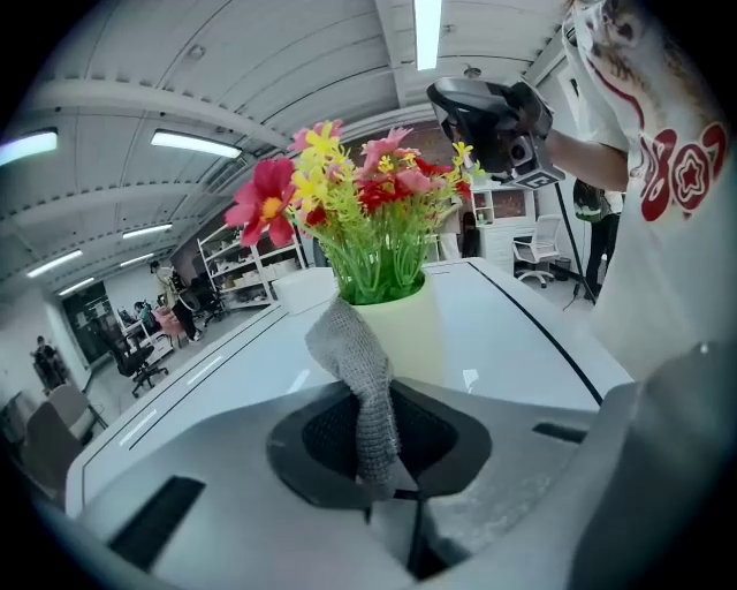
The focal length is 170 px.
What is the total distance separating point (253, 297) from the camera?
3.660 m

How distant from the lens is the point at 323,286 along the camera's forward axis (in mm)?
387

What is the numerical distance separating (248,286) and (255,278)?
0.346 metres

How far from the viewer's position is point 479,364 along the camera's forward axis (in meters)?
0.145

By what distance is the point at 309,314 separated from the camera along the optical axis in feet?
1.161

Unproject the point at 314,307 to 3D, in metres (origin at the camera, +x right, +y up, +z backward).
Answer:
(-0.129, -0.033, -0.388)

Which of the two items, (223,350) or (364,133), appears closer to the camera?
(223,350)

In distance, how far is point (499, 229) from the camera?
1880 millimetres

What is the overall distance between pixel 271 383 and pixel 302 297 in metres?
0.209

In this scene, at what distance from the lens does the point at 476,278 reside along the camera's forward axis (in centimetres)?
34.5

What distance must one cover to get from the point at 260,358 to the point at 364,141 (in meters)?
3.413

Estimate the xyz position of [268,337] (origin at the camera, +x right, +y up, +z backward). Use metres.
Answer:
(-0.186, -0.080, -0.286)

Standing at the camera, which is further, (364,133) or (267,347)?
(364,133)

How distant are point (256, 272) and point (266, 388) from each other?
3.743 meters

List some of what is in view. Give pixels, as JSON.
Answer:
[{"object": "grey mesh cloth", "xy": [363, 399]}, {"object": "pale flower pot", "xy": [435, 335]}]

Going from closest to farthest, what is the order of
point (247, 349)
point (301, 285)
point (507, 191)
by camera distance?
1. point (247, 349)
2. point (301, 285)
3. point (507, 191)

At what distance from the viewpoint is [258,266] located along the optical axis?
2998mm

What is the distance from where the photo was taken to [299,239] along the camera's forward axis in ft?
8.931
